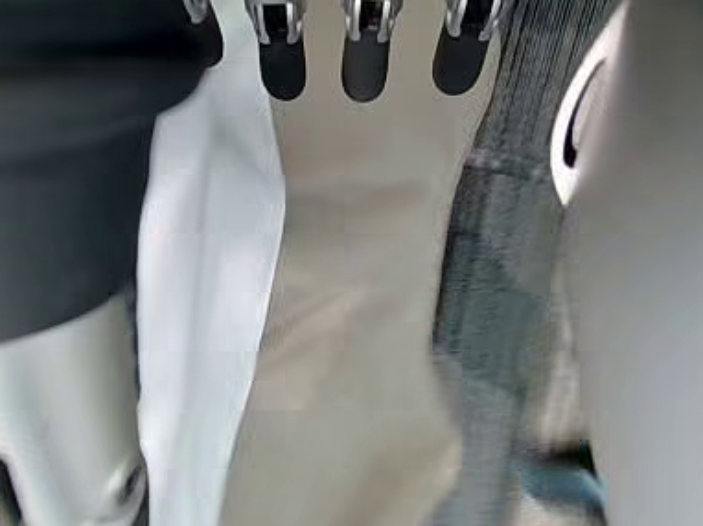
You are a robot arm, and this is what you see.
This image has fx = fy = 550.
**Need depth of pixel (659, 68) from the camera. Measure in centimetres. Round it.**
10 centimetres.

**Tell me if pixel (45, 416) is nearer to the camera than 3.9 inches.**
Yes.

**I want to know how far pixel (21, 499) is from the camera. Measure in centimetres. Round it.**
8 centimetres.

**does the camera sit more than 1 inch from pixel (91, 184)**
Yes.

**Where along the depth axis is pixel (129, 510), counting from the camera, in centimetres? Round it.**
9 centimetres.

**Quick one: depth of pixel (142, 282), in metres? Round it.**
0.25 metres.

